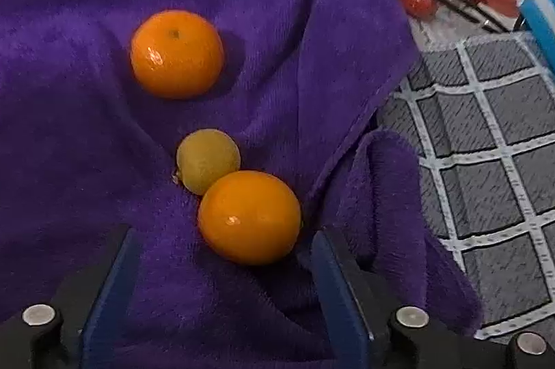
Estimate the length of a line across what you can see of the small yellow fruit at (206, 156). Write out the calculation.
True size ≈ 2.5 cm
Endpoints: (177, 178), (231, 139)
Apparent size = sqrt((231 - 177)^2 + (178 - 139)^2) = 67 px
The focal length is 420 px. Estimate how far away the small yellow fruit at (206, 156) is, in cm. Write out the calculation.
Distance = focal length * true size / apparent size = 420 * 2.5 / 67 = 15.7 cm
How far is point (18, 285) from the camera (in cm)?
14.4
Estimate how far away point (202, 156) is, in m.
0.155
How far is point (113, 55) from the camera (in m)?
0.208
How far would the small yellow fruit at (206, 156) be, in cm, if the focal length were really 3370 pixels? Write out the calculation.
Distance = focal length * true size / apparent size = 3370 * 2.5 / 67 = 125.7 cm
